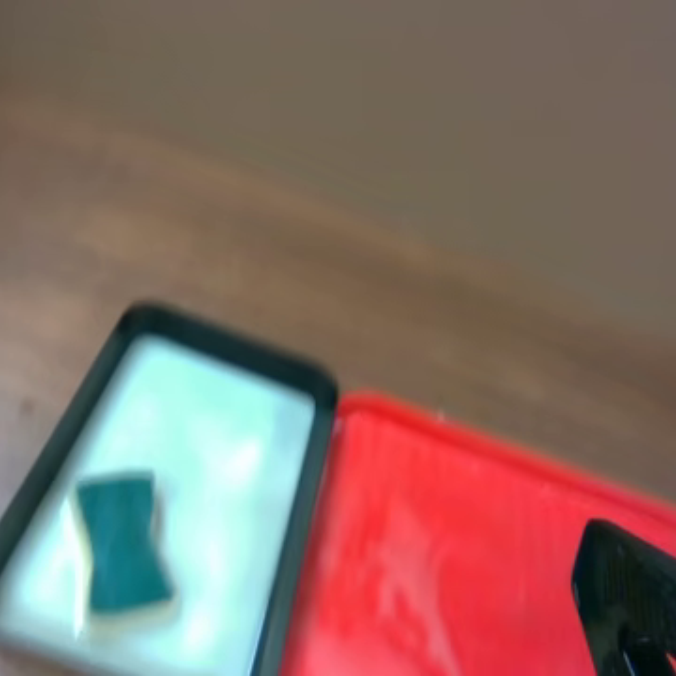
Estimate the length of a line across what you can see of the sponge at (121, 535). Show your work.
True span ~ 9.1 cm
Endpoints: (114, 476), (133, 622)
Apparent span = sqrt((133 - 114)**2 + (622 - 476)**2) = 147 px
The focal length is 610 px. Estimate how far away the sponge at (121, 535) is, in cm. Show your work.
Distance = focal length * true span / apparent span = 610 * 9.1 / 147 = 37.8 cm
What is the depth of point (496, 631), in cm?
44.2
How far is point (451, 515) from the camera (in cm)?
49.5
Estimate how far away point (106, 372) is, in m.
0.480
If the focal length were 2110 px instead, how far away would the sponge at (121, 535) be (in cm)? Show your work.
Distance = focal length * true span / apparent span = 2110 * 9.1 / 147 = 130.6 cm
